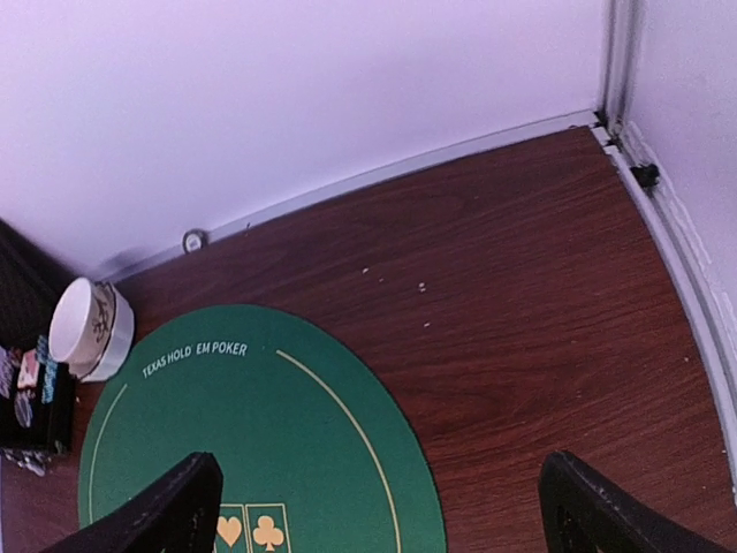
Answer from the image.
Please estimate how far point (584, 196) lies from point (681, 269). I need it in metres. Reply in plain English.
The straight-line distance between point (584, 196) and point (681, 269) is 0.115 m.
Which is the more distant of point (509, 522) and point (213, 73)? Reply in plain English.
In terms of distance to the camera, between point (509, 522) and point (213, 73) the larger belongs to point (213, 73).
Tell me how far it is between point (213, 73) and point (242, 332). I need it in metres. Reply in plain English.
The 3D distance between point (213, 73) and point (242, 332) comes to 0.255 m.
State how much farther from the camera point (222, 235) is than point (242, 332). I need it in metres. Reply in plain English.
Measured from the camera, point (222, 235) sits behind point (242, 332) by 0.093 m.
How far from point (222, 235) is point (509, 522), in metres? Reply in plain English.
In the real scene, point (509, 522) and point (222, 235) are separated by 0.449 m, point to point.
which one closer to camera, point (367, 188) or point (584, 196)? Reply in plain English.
From the camera's viewpoint, the closer of point (367, 188) and point (584, 196) is point (584, 196).
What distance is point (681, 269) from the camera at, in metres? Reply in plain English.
The distance from the camera to point (681, 269) is 0.272 m.
